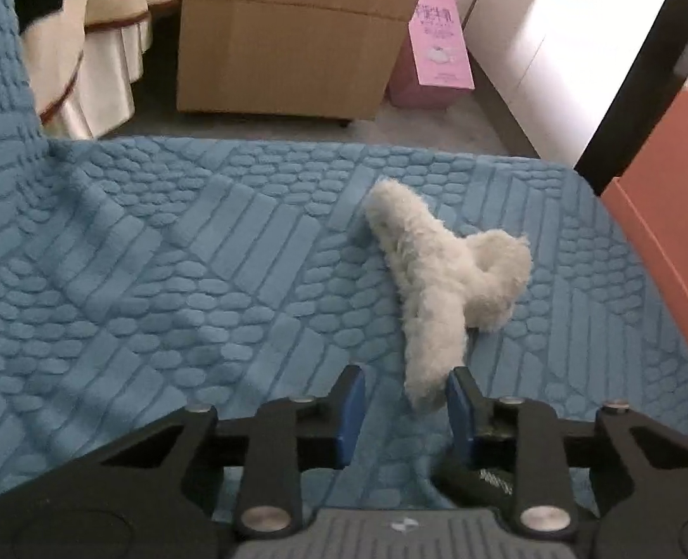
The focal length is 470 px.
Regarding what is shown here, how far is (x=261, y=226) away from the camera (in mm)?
248

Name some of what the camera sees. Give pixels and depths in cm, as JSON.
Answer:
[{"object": "pink carton", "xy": [439, 41], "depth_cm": 107.7}]

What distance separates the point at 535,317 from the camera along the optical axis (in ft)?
0.808

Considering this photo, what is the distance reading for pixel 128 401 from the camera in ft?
0.587

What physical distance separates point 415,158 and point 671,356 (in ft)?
0.697

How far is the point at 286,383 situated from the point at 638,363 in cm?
20.1

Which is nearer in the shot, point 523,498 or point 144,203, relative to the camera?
point 523,498

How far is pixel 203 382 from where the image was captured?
0.192 meters

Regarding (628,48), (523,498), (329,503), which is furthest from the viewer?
(628,48)

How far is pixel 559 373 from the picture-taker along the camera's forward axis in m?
0.227

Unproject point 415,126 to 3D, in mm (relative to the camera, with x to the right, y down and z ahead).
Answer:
(165, -366, 1090)

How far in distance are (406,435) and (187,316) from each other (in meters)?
0.110

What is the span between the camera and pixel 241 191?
0.260 metres

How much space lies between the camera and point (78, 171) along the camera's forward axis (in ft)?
0.772

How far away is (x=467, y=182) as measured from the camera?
304 mm

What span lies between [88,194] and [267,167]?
107mm

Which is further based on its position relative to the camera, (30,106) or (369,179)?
(369,179)

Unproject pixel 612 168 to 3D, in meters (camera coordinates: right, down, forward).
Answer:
(0.212, -0.089, 0.328)
